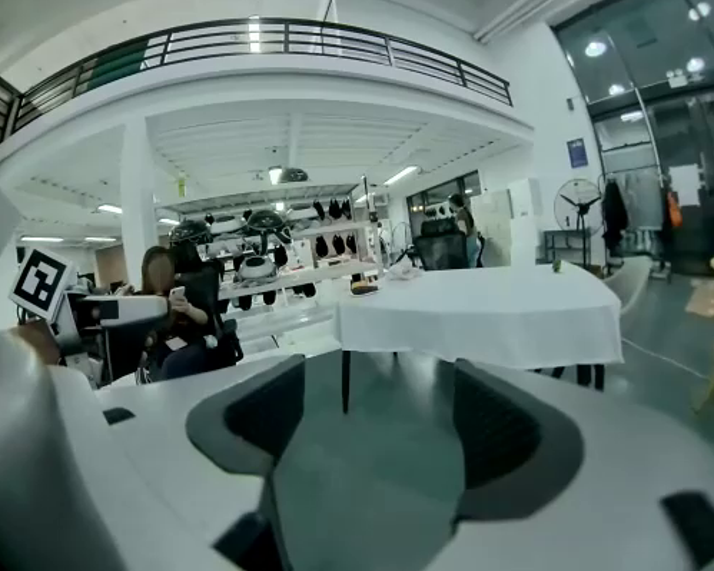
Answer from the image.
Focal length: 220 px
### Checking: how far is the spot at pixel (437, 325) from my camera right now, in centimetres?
72.6 centimetres

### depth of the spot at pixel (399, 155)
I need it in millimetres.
3369 millimetres

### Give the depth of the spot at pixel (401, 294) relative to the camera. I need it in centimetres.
98.8 centimetres

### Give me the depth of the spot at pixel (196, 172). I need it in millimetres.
2834 millimetres

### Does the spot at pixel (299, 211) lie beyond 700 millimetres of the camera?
yes

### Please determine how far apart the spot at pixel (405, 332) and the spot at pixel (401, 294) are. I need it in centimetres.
21.7 centimetres

